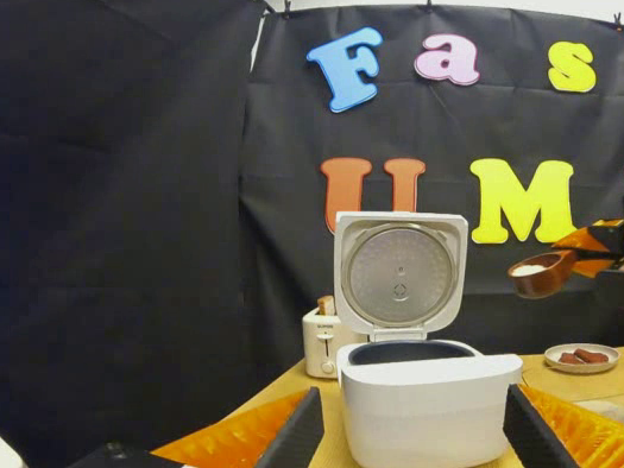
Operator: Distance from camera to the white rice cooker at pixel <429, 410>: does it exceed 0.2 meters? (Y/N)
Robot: Y
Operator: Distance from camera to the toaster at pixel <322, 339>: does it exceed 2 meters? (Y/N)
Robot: N
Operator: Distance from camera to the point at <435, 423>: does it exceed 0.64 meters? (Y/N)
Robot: N
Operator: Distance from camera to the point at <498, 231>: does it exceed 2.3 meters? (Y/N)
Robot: N
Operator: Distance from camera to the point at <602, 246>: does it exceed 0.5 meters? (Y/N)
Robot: N
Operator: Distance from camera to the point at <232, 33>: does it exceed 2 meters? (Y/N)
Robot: N
